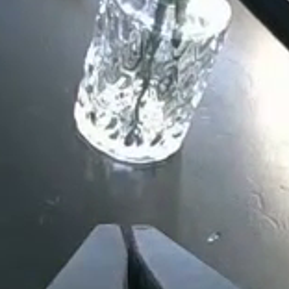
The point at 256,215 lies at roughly 31.6 cm from the camera.
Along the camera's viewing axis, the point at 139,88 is 29.0 cm out.
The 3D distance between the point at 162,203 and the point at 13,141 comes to 8.3 cm.
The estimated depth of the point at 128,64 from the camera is 28.3 cm.
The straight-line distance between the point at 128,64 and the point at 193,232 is 8.8 cm.
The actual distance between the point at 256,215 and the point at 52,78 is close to 13.9 cm.
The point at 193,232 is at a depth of 29.8 cm.
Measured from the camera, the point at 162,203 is 30.6 cm away.
